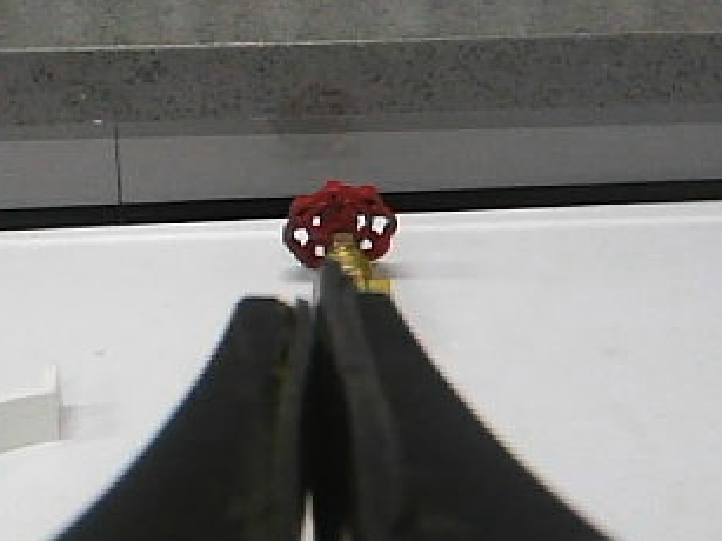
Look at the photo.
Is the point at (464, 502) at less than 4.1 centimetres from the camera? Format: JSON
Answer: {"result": false}
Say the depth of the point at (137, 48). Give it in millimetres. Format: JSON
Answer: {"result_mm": 539}
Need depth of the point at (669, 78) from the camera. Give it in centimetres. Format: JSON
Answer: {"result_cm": 56.5}
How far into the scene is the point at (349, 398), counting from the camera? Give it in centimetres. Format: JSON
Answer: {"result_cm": 10.0}
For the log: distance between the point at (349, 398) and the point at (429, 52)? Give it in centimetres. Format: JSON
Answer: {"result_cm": 46.6}
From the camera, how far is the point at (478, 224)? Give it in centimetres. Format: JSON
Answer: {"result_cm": 59.0}
